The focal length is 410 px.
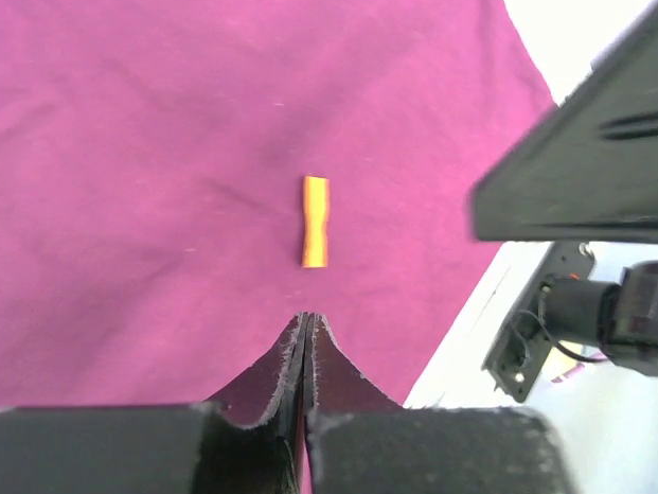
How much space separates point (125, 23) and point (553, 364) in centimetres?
47.6

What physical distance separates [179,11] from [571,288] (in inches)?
15.44

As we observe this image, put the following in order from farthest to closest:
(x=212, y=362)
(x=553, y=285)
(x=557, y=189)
(x=553, y=285)
(x=212, y=362)
(x=557, y=189)

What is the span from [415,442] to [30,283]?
0.704ft

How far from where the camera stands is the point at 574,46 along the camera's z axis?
1.475 feet

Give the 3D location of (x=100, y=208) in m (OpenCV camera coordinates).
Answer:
(-0.115, -0.019, 0.208)

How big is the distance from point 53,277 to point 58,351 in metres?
0.036

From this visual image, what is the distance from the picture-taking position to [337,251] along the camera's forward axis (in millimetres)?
286

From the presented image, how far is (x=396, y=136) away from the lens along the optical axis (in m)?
0.311

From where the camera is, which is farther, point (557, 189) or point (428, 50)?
point (428, 50)

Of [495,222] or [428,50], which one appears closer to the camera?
[495,222]

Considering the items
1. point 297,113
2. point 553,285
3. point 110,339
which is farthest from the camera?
point 553,285

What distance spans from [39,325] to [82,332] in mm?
18

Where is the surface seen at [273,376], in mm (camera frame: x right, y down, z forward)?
(-13, 30, 94)

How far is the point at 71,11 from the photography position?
0.199m

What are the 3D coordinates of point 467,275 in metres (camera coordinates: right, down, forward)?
(0.121, 0.025, 0.360)

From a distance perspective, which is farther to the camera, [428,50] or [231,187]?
[428,50]

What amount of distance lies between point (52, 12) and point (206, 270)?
145 mm

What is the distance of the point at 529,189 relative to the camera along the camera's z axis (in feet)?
0.330

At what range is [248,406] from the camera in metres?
0.076

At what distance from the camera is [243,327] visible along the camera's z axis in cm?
25.0

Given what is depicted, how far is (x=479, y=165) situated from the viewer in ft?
1.195

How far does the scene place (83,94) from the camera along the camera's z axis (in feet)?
0.665
